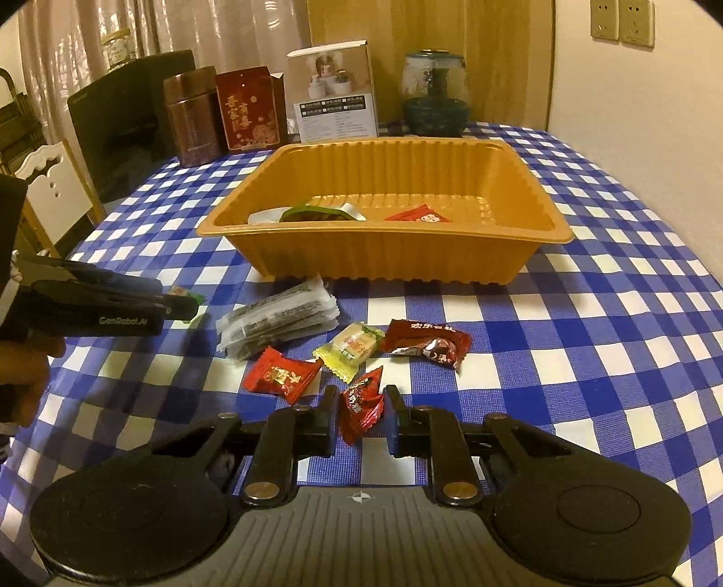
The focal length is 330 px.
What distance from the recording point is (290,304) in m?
0.23

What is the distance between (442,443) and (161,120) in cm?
93.0

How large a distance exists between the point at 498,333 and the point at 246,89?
56.9 cm

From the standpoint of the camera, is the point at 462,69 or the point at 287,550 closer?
the point at 287,550

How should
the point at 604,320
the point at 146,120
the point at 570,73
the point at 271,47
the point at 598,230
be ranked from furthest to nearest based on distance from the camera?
1. the point at 271,47
2. the point at 146,120
3. the point at 570,73
4. the point at 598,230
5. the point at 604,320

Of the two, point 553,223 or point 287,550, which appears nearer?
point 287,550

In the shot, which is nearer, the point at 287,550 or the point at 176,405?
the point at 287,550

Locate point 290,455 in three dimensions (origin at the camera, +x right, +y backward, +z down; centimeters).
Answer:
(-1.6, -6.9, 3.2)

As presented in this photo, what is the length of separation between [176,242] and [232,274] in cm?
12.0

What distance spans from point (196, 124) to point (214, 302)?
453 mm

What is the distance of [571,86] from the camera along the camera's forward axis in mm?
464

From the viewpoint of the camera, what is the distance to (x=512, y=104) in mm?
581

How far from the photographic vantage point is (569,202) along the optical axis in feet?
1.17

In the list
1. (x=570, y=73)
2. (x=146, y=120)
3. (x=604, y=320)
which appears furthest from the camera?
(x=146, y=120)

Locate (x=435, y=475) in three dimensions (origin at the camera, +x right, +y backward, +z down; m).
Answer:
(0.015, -0.062, 0.033)

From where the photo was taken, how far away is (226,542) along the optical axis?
42 mm

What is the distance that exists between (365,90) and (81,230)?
4.799 ft

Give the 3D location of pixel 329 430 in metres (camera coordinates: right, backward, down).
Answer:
(-0.009, -0.089, 0.032)

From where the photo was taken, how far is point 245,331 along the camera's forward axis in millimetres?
214

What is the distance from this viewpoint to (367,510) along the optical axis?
0.05 m

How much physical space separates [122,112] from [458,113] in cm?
83.1

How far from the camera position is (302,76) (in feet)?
1.47

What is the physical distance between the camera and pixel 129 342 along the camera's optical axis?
0.782 ft
